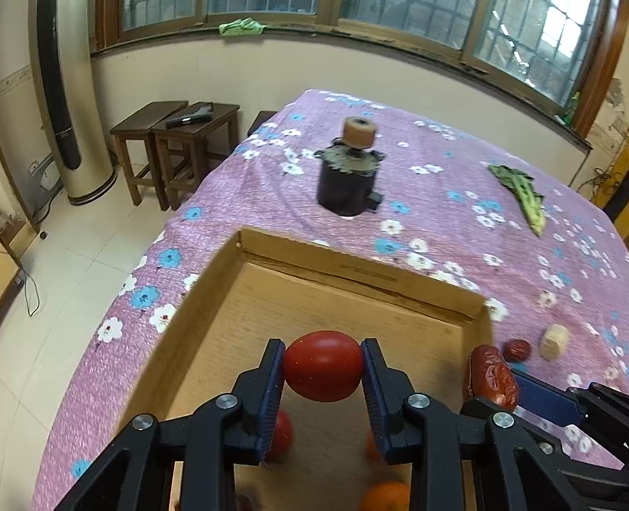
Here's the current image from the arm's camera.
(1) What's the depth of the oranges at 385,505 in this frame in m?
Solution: 0.102 m
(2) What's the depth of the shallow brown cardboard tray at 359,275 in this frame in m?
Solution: 0.210 m
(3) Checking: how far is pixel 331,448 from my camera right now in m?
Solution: 0.144 m
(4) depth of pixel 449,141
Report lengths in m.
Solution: 0.489 m
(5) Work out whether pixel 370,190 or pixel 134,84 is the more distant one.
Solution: pixel 134,84
